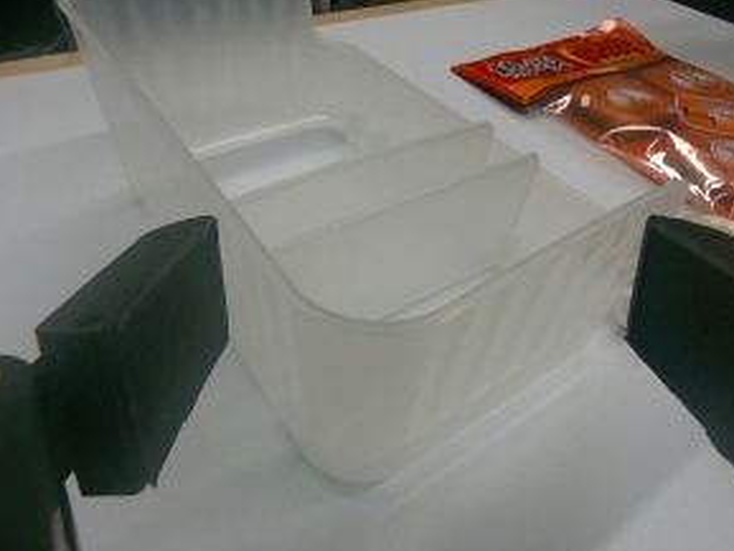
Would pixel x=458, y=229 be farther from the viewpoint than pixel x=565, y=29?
No.
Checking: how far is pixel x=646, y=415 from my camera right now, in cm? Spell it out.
Twenty centimetres.
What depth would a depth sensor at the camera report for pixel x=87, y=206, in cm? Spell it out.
Twenty-eight centimetres.
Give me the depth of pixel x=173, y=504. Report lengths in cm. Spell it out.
Seventeen centimetres.
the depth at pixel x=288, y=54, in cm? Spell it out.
Thirty-one centimetres.
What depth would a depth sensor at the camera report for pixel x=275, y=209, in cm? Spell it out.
Twenty centimetres.
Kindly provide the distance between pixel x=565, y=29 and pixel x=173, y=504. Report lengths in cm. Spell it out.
Fifty-one centimetres.
